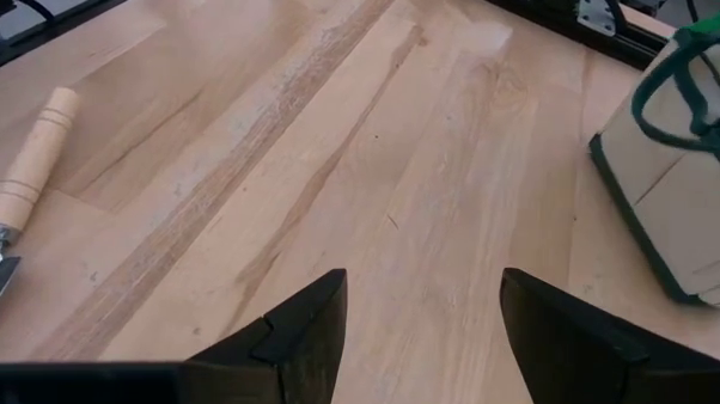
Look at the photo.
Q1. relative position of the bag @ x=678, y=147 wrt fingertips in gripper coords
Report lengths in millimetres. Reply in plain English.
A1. Using the gripper's own axes, the move from the fingertips to the bag @ x=678, y=147 is 192 millimeters to the right, 9 millimeters up and 169 millimeters forward.

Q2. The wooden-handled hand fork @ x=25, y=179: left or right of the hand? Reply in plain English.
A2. The wooden-handled hand fork @ x=25, y=179 lies to the gripper's left.

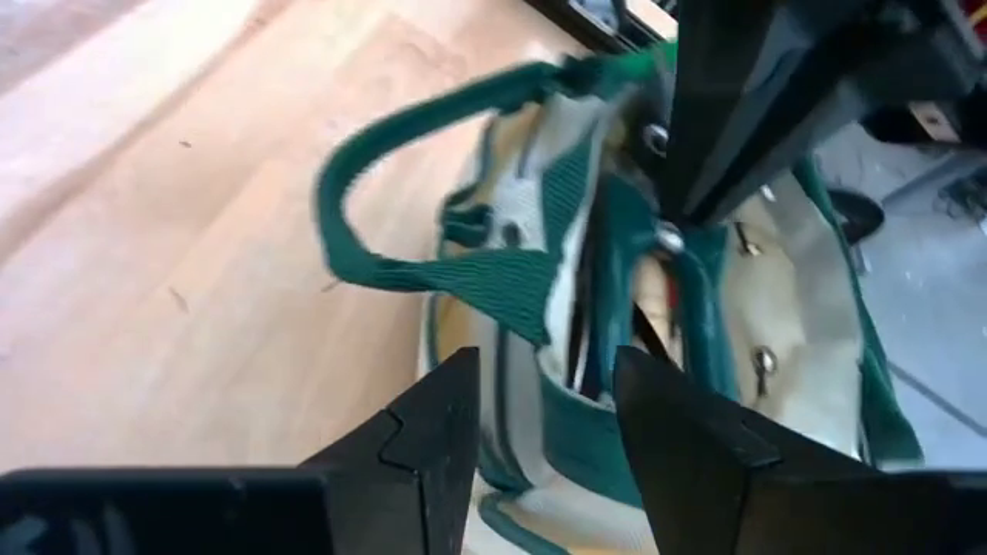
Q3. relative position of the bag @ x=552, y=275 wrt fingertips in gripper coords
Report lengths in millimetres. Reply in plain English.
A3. Using the gripper's own axes, the move from the fingertips to the bag @ x=552, y=275 is 2 millimeters to the right, 17 millimeters up and 11 millimeters forward.

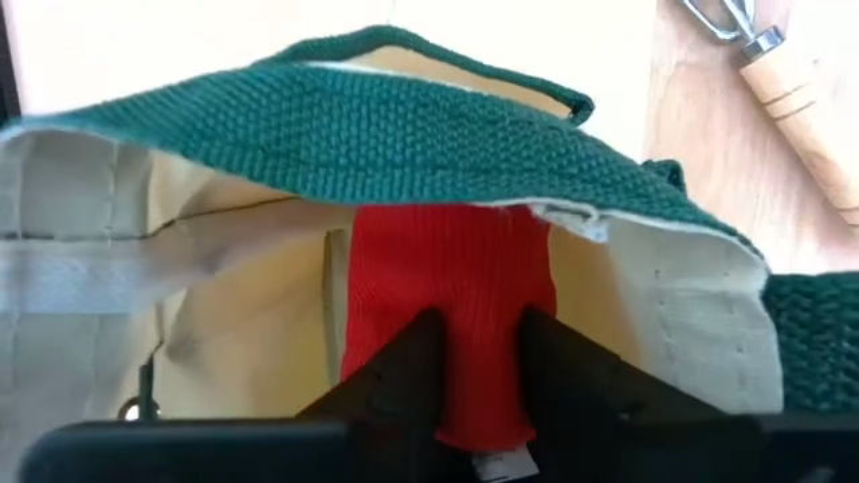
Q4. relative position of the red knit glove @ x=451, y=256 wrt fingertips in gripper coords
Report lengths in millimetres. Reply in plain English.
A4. Using the gripper's own axes, the move from the fingertips to the red knit glove @ x=451, y=256 is 6 millimeters to the left, 20 millimeters up and 7 millimeters back.

